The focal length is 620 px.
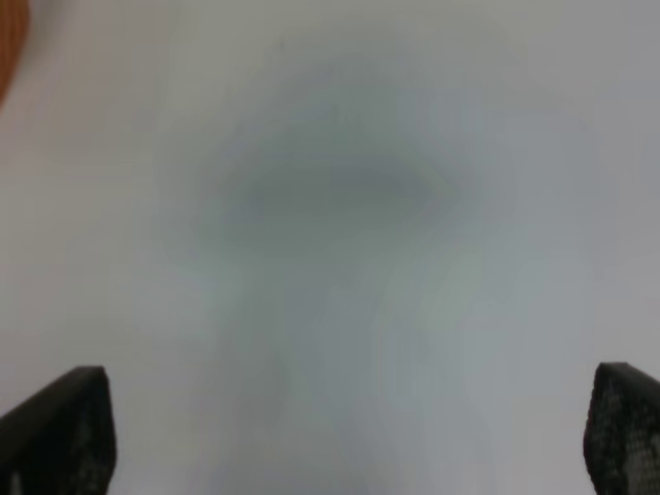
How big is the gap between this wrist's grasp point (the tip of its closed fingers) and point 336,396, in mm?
248

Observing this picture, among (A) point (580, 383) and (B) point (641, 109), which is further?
(B) point (641, 109)

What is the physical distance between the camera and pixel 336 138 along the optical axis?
0.443m

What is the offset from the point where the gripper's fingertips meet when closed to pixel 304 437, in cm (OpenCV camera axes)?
(-1.8, 7.4, 23.2)

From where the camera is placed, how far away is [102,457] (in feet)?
0.403

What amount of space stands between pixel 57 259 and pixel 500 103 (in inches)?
12.79

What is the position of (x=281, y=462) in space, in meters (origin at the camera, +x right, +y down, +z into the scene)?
(-0.026, 0.117, 0.347)

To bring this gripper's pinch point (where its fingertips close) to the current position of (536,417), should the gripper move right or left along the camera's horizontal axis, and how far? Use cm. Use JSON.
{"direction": "right", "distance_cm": 11.4}

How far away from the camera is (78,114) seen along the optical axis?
455mm

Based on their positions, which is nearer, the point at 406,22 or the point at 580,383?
the point at 580,383

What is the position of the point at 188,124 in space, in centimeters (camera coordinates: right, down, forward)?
(-10.1, -9.2, 45.1)

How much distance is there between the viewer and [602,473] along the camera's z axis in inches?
4.86

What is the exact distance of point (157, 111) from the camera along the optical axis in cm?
45.6

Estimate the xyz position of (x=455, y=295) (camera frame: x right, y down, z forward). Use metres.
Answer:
(0.080, 0.027, 0.389)

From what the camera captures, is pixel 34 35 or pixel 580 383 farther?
pixel 34 35

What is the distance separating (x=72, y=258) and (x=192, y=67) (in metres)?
0.171

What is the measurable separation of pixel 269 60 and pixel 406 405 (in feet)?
0.908

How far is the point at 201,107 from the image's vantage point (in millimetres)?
457

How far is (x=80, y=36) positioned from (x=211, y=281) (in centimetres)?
23.9

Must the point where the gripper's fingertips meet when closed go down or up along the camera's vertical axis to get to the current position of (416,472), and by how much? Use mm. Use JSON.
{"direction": "down", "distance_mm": 91}

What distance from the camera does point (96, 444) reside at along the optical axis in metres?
0.119

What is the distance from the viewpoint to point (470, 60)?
0.473 meters

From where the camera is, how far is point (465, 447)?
34.9cm

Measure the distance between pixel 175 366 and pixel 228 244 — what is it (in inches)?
3.34

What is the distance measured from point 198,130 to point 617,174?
0.293m
